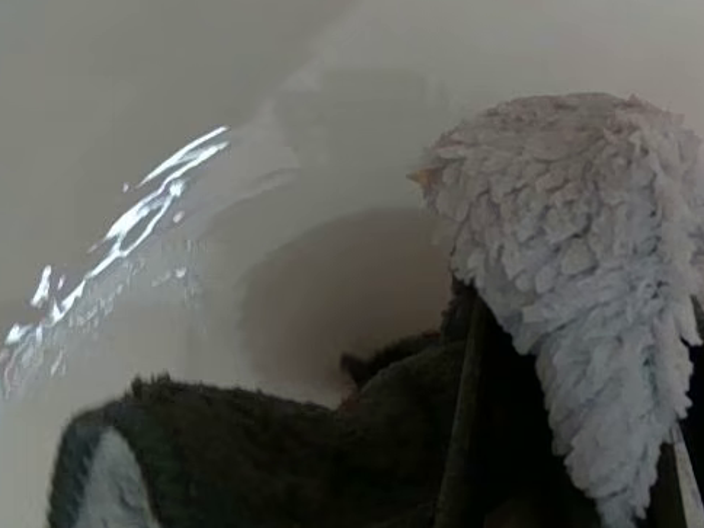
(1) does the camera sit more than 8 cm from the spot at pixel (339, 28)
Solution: Yes.
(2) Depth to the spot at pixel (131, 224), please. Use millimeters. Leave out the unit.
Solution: 198
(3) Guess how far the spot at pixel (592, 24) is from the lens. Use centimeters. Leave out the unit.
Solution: 18.8
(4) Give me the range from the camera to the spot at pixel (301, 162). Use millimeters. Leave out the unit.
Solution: 194
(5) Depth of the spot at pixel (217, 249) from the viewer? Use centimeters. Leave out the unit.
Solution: 19.7
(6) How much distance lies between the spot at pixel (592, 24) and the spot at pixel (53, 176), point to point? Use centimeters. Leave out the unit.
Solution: 11.2
